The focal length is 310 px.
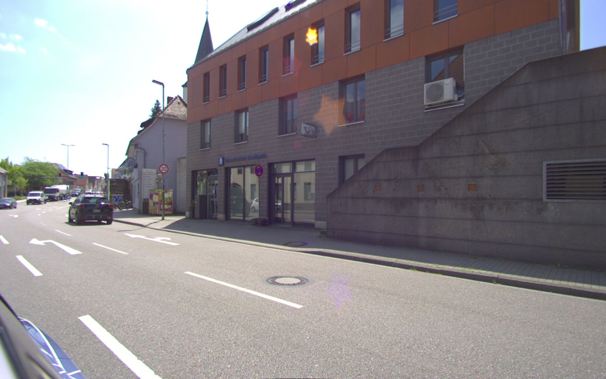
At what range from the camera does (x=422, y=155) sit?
839 centimetres

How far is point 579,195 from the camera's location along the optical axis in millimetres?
6536

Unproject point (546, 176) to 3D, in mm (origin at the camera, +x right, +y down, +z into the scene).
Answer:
(5227, -238, 6626)

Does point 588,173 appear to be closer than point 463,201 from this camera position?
Yes

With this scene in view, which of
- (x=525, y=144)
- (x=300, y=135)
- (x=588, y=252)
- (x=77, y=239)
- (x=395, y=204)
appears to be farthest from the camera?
(x=300, y=135)

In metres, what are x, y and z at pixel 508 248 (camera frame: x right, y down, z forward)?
(4.76, 1.32, 7.15)

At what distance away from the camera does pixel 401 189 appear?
344 inches

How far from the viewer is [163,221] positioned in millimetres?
17647

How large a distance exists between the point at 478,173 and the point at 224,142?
13.7m

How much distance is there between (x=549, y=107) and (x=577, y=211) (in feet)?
7.10

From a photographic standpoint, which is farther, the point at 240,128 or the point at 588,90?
the point at 240,128

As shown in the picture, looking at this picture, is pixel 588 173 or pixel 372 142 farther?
pixel 372 142

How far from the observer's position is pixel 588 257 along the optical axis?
6194mm

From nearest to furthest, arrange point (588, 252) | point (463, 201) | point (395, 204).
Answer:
point (588, 252) → point (463, 201) → point (395, 204)

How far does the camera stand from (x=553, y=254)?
654cm

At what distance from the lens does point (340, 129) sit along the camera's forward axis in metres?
12.6

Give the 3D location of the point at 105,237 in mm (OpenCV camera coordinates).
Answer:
(-6961, 1720, 11356)

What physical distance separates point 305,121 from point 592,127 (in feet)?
29.1

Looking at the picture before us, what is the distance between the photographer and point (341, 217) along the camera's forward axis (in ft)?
33.0

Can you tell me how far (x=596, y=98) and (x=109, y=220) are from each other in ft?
66.3

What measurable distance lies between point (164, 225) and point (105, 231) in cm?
300

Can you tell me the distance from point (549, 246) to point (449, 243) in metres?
1.98

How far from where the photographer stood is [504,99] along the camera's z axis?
23.7 feet
